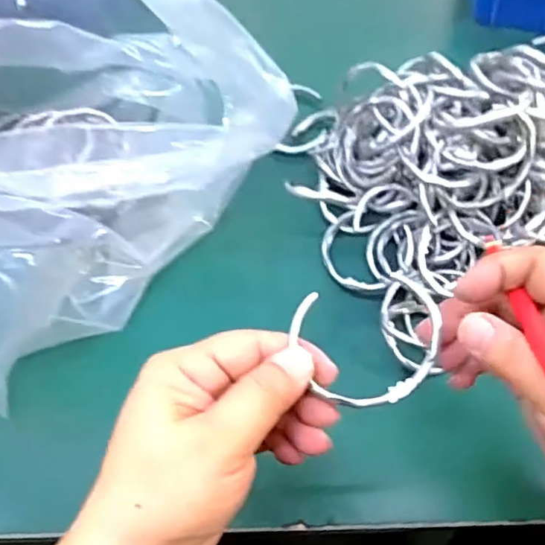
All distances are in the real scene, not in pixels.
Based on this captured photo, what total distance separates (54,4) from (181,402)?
0.952 feet

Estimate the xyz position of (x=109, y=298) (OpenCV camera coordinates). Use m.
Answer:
(-0.104, 0.023, 0.403)

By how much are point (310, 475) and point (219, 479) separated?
13.7cm

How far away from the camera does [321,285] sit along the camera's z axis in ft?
1.292

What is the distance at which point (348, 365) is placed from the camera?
34.9 centimetres

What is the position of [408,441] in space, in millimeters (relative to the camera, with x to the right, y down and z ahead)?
(85, 106, 333)

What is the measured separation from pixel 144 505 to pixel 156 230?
9.65 inches

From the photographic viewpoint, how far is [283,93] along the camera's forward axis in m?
0.355

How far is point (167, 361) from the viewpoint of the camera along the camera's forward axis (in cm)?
23.0

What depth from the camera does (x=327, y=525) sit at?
1.004 ft

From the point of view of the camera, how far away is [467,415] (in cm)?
33.0

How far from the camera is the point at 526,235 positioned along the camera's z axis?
340 millimetres

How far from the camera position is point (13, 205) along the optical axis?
370 mm

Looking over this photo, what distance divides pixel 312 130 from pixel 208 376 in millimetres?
288

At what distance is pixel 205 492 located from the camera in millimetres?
200

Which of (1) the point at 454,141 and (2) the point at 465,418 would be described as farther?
(1) the point at 454,141

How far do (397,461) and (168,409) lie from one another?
0.579 ft

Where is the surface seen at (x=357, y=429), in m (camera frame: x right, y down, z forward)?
(0.053, 0.098, 0.335)
